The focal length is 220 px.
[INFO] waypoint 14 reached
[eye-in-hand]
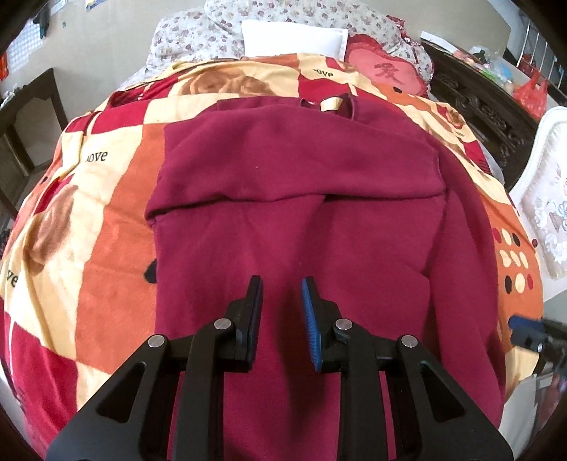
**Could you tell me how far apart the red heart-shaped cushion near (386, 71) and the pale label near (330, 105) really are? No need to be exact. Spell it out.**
Twenty-eight inches

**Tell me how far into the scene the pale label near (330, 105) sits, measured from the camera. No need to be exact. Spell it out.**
Ten inches

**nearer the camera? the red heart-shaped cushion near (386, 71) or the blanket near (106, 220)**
The blanket

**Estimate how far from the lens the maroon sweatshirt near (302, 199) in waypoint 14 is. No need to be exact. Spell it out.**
Eight inches

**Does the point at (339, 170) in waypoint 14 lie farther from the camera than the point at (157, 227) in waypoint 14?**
Yes

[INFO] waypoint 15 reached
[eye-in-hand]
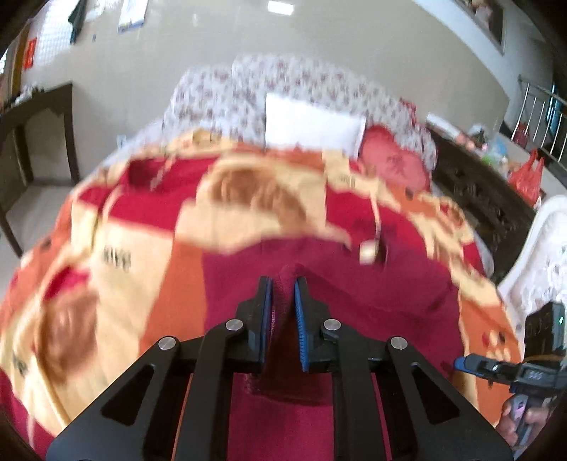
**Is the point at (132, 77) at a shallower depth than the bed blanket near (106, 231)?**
No

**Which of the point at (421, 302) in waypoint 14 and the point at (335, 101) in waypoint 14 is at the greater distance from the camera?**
The point at (335, 101) in waypoint 14

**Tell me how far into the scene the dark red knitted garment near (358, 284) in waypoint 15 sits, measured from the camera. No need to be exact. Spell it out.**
Nine inches

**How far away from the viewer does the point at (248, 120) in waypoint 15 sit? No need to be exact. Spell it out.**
Twenty-nine inches

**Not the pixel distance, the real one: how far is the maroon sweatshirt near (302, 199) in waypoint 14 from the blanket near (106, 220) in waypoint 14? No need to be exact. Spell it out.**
Eight inches

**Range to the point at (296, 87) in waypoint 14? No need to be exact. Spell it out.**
Fifteen inches

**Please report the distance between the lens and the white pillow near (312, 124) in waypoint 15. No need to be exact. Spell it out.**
Twenty-nine inches

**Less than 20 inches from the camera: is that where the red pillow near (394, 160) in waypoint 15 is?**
No

